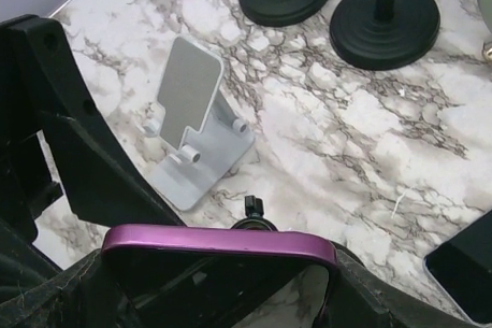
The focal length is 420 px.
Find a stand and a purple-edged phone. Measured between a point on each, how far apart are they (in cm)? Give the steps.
Stand: pixel (386, 25), depth: about 43.3 cm
Purple-edged phone: pixel (228, 301), depth: about 13.7 cm
Gap across the image: about 26.8 cm
Depth gap = 43.3 - 13.7 = 29.6 cm
Distance = sqrt(gap across the image^2 + depth gap^2) = sqrt(26.8^2 + 29.6^2) = 39.9 cm
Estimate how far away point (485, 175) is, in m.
0.370
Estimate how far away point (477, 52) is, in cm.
41.6
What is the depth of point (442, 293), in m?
0.343
